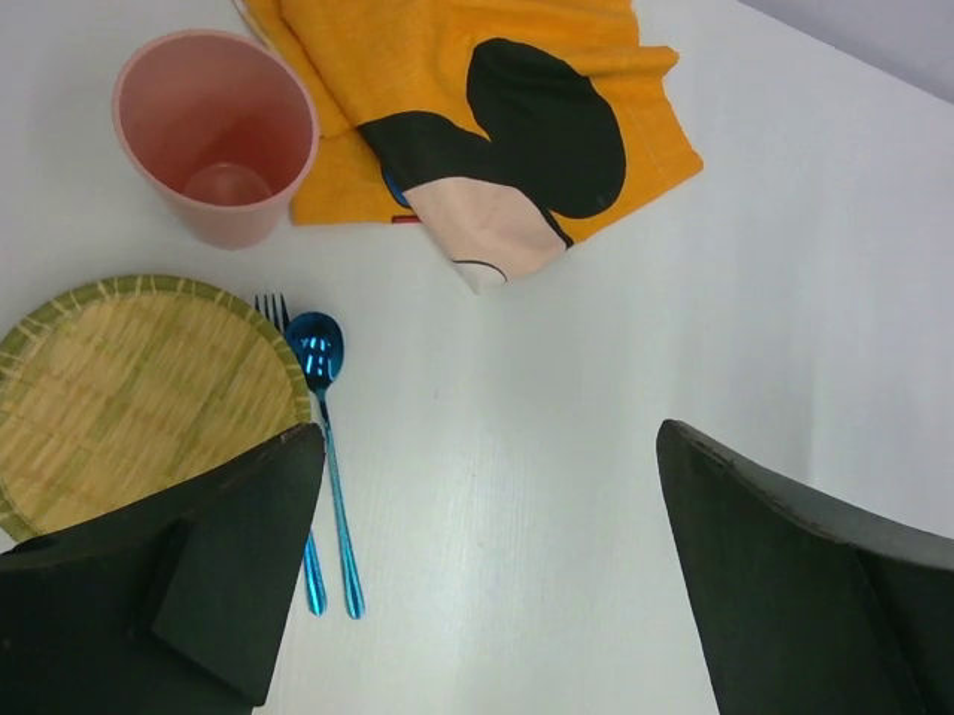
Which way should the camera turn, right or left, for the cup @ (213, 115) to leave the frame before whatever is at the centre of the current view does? right
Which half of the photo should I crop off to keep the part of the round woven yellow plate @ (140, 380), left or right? right
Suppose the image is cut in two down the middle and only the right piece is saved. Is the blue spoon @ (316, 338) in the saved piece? no
